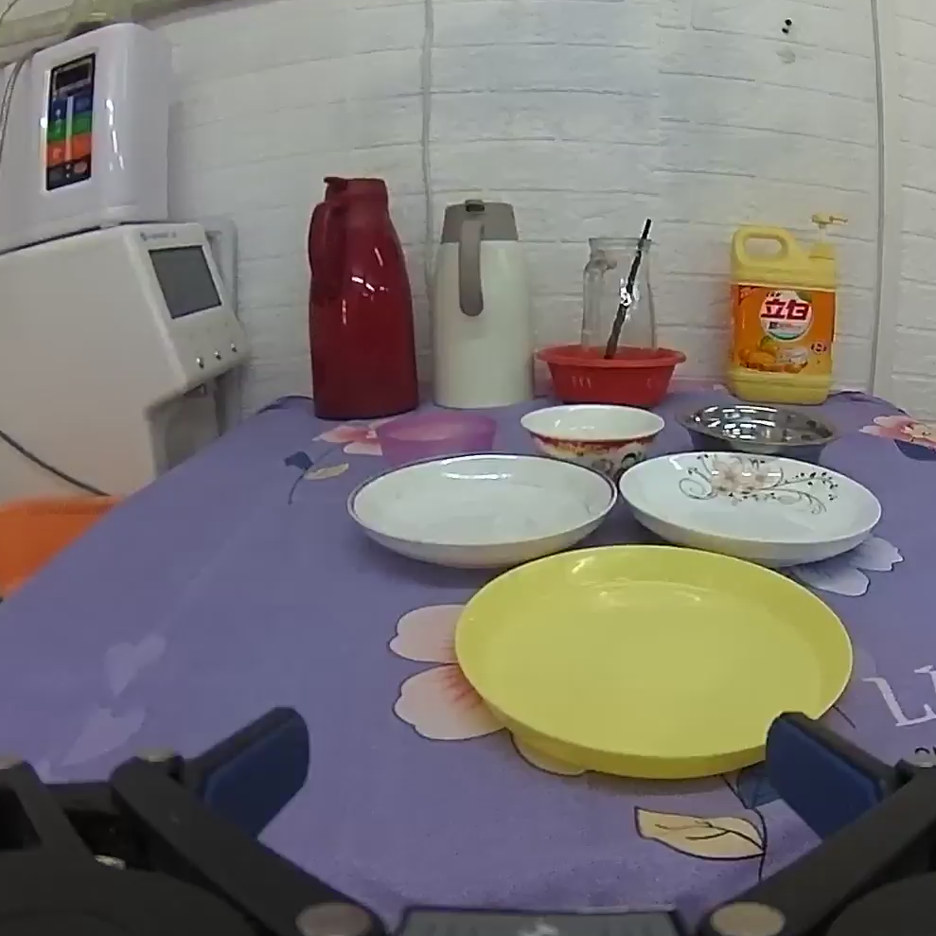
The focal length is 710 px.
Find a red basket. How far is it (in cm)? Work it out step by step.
Position in the image: (635, 379)
Opposite edges: (550, 373), (670, 378)
Apparent size = √((670 − 550)² + (378 − 373)²) = 120 px
Physical size ≈ 14.5 cm
Depth = focal length × physical size ÷ apparent size = 710 × 14.5 ÷ 120 = 85.8 cm
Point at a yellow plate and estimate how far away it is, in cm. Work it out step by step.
Position in the image: (629, 661)
Opposite edges: (459, 662), (851, 662)
Apparent size = 851 − 459 = 392 px
Physical size ≈ 17.4 cm
Depth = focal length × physical size ÷ apparent size = 710 × 17.4 ÷ 392 = 31.5 cm
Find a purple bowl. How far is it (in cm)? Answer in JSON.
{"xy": [472, 438], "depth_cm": 55.3}
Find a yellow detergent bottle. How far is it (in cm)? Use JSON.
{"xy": [787, 289], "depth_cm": 83.7}
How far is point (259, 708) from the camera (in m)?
0.291
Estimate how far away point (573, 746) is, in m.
0.250
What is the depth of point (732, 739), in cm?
26.7
